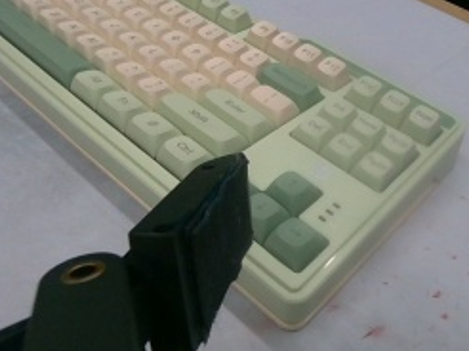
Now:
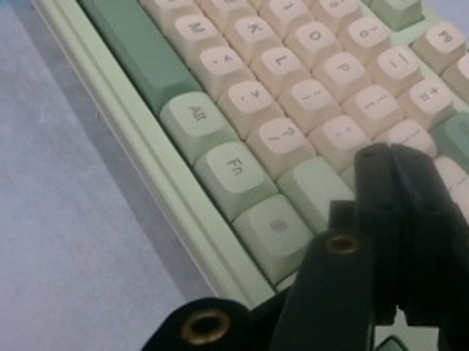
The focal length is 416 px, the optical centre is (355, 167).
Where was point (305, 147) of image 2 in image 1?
[169, 89]
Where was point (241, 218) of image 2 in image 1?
[128, 124]
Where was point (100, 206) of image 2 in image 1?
[32, 151]
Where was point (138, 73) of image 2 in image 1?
[52, 66]
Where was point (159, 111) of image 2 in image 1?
[69, 85]
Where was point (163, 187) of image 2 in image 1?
[75, 122]
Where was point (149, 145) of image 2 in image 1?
[64, 102]
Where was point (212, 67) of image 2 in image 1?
[104, 57]
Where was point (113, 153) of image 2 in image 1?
[39, 125]
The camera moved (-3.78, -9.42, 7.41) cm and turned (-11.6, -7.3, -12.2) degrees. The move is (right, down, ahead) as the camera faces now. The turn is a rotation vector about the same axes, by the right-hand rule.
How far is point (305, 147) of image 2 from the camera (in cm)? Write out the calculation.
Same point in image 1: (169, 89)
Lens distortion: small
With the camera's turn undone = (169, 89) rotated by (11.6, 7.3, 12.2) degrees = (249, -30)
Parallax in y = -30 - 147 = -177 px
Pixels from centre = -30 - 167 = -197 px
Depth = (focal length × move down - pixels from centre × move ahead) / parallax = (416 × (-9.42) - (-197) × 7.41) / (-177) = (-3918.72 - (-1459.77)) / (-177) = -2458.95 / (-177) = 13.9 cm
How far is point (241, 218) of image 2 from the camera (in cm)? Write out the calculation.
Same point in image 1: (128, 124)
Lens distortion: small
With the camera's turn undone = (128, 124) rotated by (11.6, 7.3, 12.2) degrees = (205, -1)
Parallax in y = -1 - 218 = -219 px
Pixels from centre = -1 - 167 = -168 px
Depth = (focal length × move down - pixels from centre × move ahead) / parallax = (416 × (-9.42) - (-168) × 7.41) / (-219) = (-3918.72 - (-1244.88)) / (-219) = -2673.84 / (-219) = 12.2 cm
